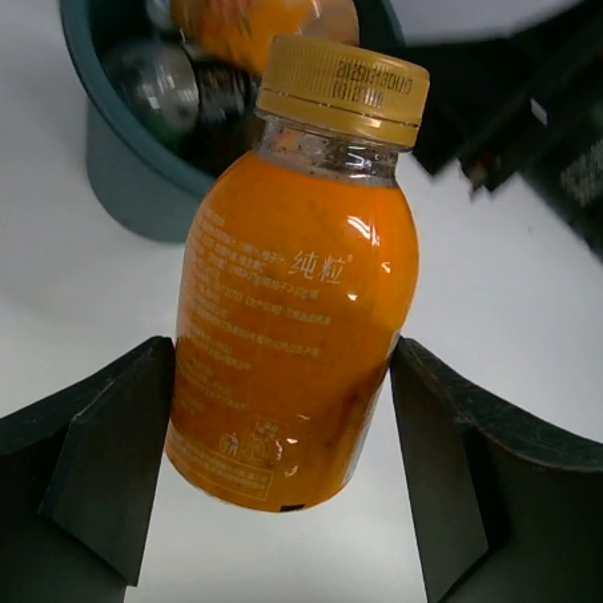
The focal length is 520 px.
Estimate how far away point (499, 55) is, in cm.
21.3
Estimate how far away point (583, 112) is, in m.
0.217
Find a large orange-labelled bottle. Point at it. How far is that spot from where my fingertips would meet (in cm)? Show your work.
Where the fingertips would meet: at (282, 347), depth ≈ 14.9 cm
Large orange-labelled bottle: at (301, 276), depth ≈ 10.9 cm
Ahead = object depth - fingertip depth = 10.9 - 14.9 = -4.0 cm
Right of the fingertips ≈ 0.5 cm
Down from the fingertips ≈ -1.9 cm
Distance = sqrt(ahead^2 + right^2 + down^2) = sqrt((-4.0)^2 + 0.5^2 + (-1.9)^2) = 4.5 cm
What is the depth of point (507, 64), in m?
0.212
